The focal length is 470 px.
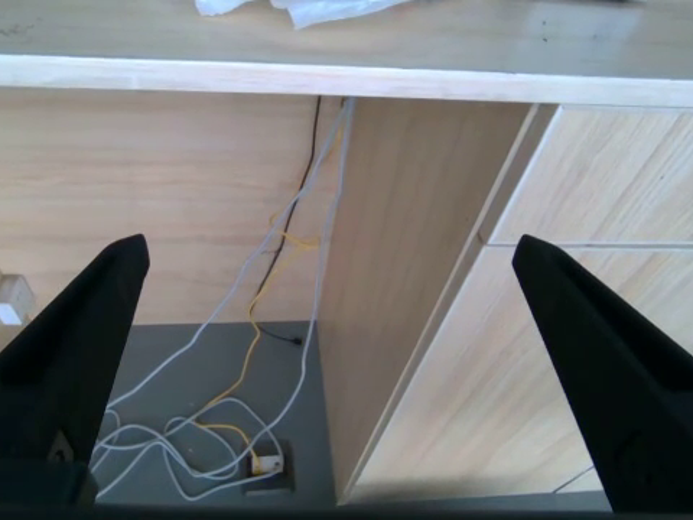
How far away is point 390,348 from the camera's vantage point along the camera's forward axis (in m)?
0.676

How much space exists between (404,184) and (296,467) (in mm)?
771

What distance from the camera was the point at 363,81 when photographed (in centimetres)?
29.2

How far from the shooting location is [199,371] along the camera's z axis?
1.204m

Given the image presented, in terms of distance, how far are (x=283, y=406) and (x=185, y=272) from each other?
1.348 feet

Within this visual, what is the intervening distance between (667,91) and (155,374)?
117.2cm

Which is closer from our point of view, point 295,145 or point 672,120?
point 672,120

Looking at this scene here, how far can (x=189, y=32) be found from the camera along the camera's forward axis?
0.299 metres

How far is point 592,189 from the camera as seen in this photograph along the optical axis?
0.395 m

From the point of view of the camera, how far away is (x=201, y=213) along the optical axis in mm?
1020

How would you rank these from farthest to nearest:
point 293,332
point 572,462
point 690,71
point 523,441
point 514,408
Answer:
1. point 293,332
2. point 572,462
3. point 523,441
4. point 514,408
5. point 690,71

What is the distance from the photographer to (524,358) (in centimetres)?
59.5

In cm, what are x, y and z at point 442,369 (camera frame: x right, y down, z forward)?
(11.7, 13.3, 58.9)

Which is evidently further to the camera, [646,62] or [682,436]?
[646,62]

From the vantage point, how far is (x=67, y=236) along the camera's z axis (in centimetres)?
101.9

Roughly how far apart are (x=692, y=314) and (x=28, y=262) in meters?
1.225

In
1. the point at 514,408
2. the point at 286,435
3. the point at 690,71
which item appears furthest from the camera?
the point at 286,435

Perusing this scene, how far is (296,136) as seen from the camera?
0.913 m

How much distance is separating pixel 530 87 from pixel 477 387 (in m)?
0.429

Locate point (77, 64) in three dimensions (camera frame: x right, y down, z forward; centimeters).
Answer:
(-15.0, -11.0, 25.9)

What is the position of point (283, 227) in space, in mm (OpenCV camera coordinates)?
(-138, -70, 1074)

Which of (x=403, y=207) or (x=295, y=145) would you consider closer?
(x=403, y=207)

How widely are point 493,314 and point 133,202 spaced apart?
0.778 metres
